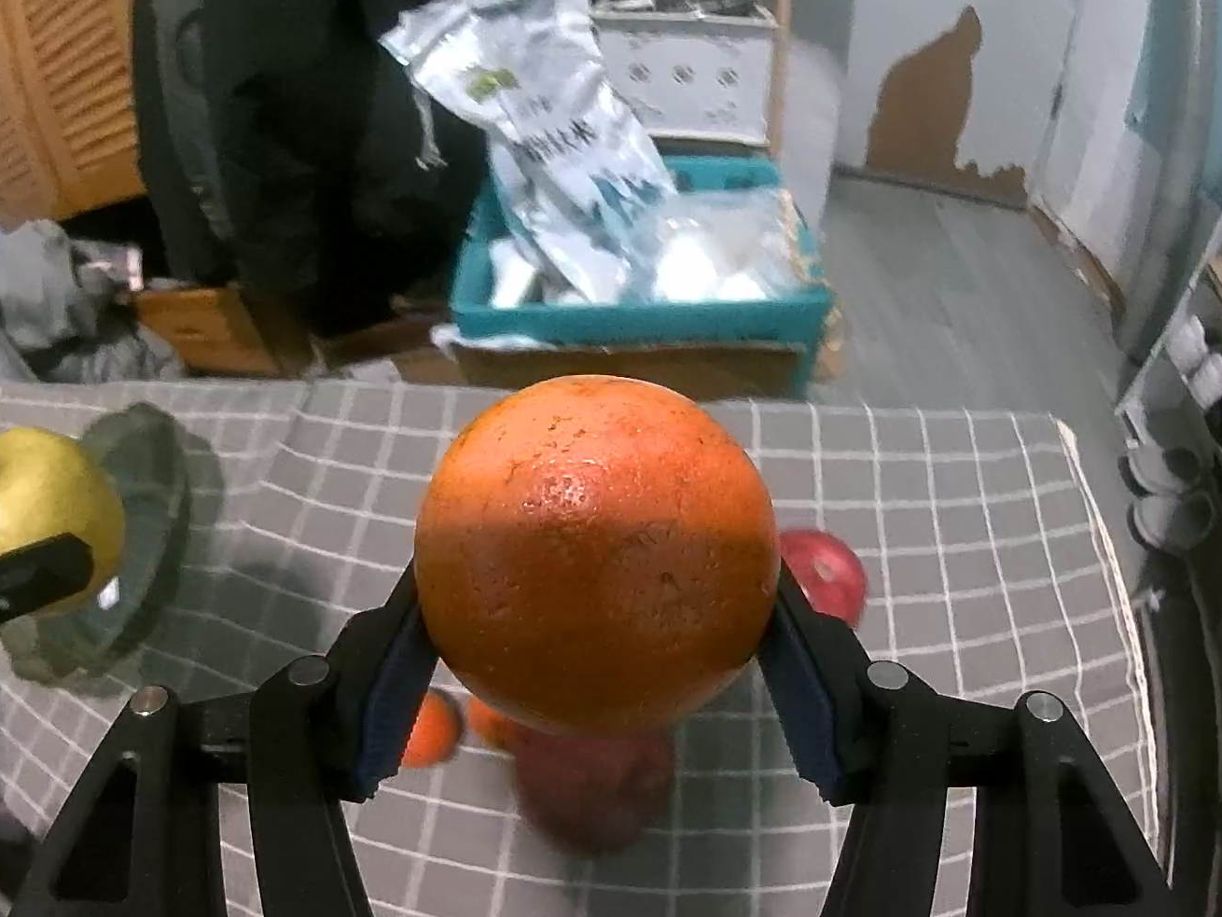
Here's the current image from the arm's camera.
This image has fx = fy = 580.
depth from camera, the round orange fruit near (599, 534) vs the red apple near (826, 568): closer
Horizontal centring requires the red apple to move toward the left.
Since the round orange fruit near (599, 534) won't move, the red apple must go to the left in the image to meet it.
